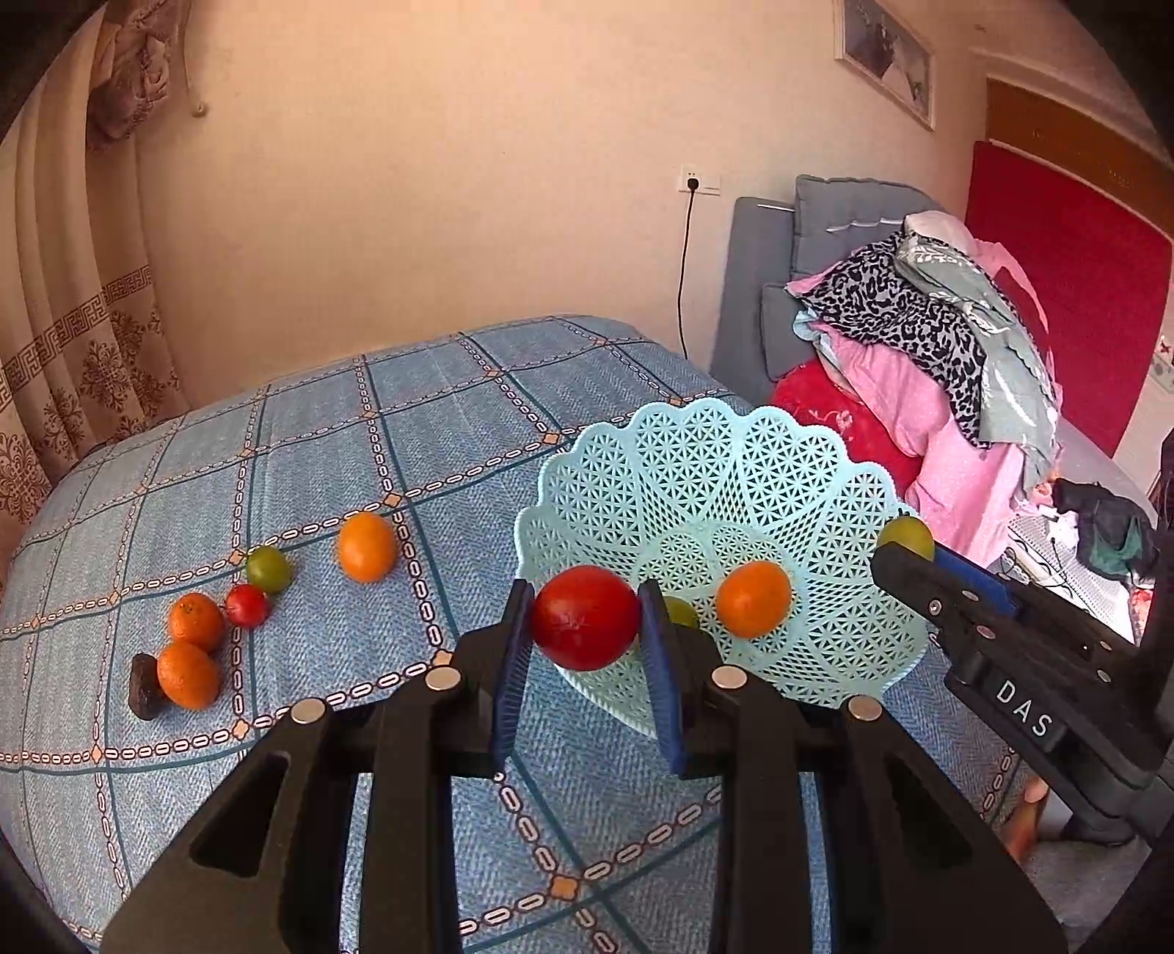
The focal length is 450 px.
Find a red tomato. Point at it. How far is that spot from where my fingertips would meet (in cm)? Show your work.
Where the fingertips would meet: at (581, 599), depth ≈ 13.1 cm
Red tomato: at (585, 617), depth ≈ 10.7 cm
Forward = object depth − fingertip depth = 10.7 − 13.1 = -2.4 cm
Right of the fingertips ≈ 0.1 cm
Down from the fingertips ≈ -0.2 cm
Straight-line distance = √(forward² + right² + down²) = √((-2.4)² + 0.1² + (-0.2)²) = 2.4 cm
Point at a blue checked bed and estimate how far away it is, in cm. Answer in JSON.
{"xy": [309, 456], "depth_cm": 32.8}
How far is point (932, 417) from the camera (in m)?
0.902
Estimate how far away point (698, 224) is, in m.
1.258
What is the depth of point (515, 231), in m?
1.042
